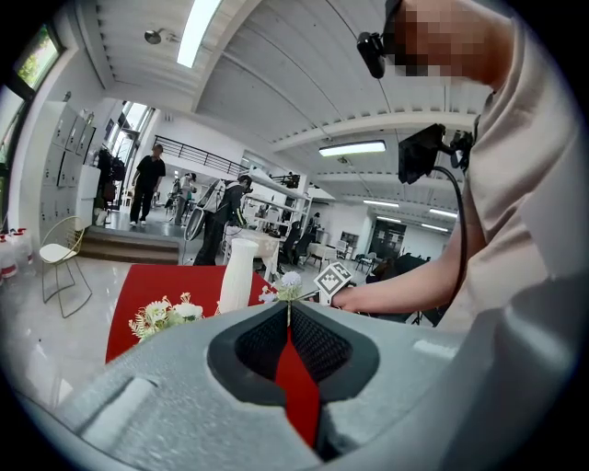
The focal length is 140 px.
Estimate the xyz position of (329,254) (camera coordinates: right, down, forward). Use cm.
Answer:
(101.4, 56.1, 370.5)

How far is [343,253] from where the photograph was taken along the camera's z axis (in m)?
4.68

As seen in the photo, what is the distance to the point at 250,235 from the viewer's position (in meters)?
2.05

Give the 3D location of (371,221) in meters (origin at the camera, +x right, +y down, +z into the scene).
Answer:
(2.855, -0.455, 4.598)

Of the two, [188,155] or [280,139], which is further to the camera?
[188,155]

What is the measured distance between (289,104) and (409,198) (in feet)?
14.41

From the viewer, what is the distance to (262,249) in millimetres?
2080

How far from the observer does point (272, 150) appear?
306.8cm

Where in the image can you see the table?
[158,287]

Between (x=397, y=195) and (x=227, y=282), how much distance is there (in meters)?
5.23

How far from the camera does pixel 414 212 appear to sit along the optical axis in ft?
13.38

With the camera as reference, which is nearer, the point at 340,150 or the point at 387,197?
the point at 340,150

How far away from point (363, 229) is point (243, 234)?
397.3cm

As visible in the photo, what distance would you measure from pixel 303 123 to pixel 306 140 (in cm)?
32.2

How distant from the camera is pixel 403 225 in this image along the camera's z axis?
421.8 centimetres

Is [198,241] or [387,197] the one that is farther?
[387,197]

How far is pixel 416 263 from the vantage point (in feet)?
3.04

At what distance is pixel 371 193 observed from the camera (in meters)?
4.34
